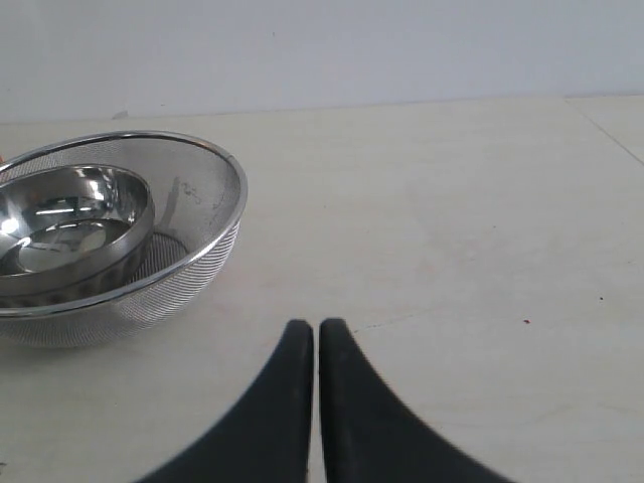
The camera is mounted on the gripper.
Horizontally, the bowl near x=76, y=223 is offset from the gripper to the left.
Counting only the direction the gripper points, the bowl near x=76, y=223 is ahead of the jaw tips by 27.3 cm.
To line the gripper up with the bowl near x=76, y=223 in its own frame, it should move 19.0 cm to the left and 6.9 cm down.
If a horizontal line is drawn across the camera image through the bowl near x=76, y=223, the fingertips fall below it.
